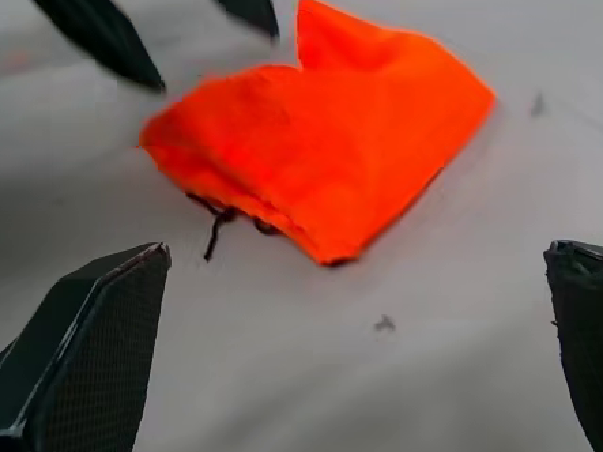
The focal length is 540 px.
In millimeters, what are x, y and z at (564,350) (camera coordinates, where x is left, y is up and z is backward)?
(-45, -21, -92)

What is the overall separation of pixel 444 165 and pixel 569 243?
0.22 meters

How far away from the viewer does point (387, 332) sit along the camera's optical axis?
23.3 cm

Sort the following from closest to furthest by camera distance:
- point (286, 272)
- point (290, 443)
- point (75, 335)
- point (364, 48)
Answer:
point (75, 335), point (290, 443), point (286, 272), point (364, 48)

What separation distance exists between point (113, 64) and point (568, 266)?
200mm

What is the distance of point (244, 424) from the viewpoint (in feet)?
0.68

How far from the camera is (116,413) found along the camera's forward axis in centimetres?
7.5

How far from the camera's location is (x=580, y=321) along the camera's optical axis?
8.6cm

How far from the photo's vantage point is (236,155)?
28.5cm

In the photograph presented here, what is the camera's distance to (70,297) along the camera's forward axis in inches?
2.90

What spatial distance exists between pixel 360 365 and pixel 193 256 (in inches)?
3.99

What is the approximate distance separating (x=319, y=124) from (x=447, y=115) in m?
0.08

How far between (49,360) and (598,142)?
0.34 metres

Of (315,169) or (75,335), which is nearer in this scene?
(75,335)

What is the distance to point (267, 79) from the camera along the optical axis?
0.32 meters

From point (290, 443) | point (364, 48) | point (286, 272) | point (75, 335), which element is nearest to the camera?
point (75, 335)

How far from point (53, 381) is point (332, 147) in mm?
246

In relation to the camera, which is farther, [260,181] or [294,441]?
[260,181]

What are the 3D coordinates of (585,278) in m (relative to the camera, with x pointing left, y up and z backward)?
(-0.046, -0.008, -0.085)

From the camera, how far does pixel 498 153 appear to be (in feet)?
1.04

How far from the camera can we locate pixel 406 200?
0.28m

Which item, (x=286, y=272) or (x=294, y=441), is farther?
(x=286, y=272)

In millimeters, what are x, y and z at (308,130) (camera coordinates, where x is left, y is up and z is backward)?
(-4, 54, -299)
